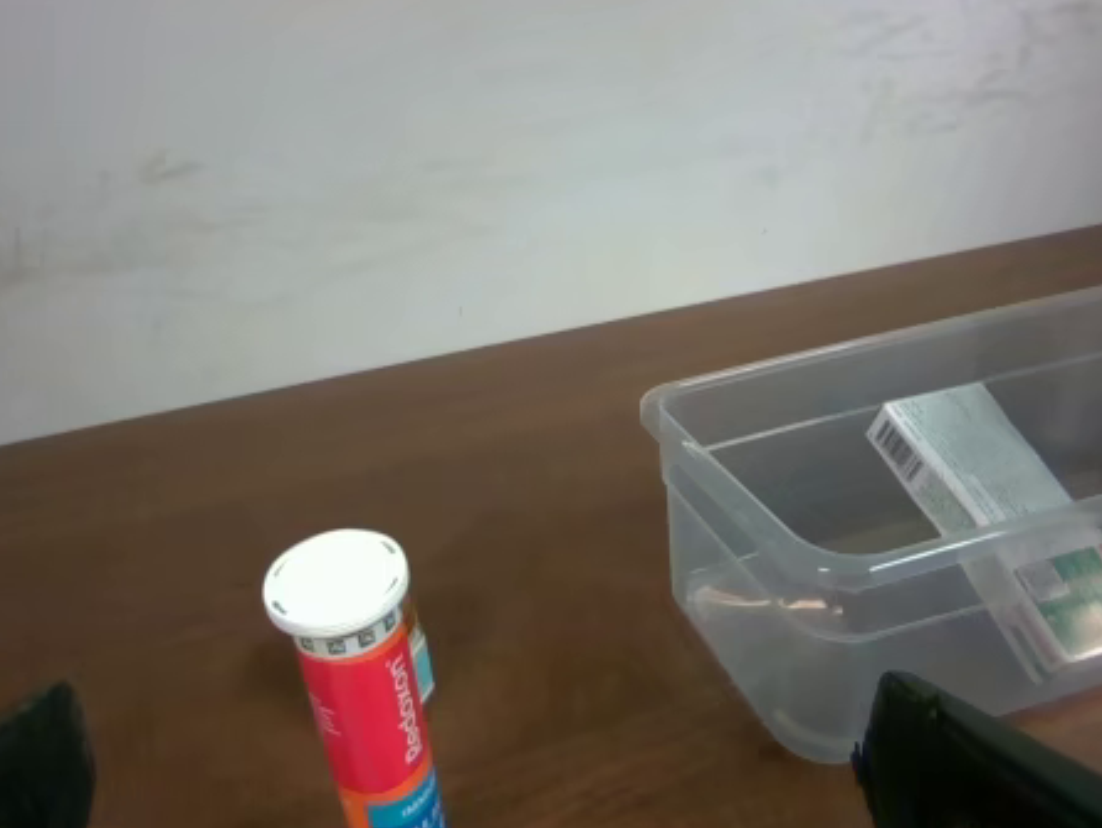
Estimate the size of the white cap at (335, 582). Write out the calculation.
Real size ≈ 3.3 cm
Edges: (265, 606), (403, 560)
Size in pixels = √((403 − 265)² + (606 − 560)²) = 145 px
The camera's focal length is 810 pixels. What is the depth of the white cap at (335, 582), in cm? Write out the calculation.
Depth = focal length × real size ÷ size in pixels = 810 × 3.3 ÷ 145 = 18.4 cm
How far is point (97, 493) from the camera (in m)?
0.51
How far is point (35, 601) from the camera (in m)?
0.42
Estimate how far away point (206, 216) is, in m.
0.56
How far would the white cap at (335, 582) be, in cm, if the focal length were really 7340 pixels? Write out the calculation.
Depth = focal length × real size ÷ size in pixels = 7340 × 3.3 ÷ 145 = 167.0 cm
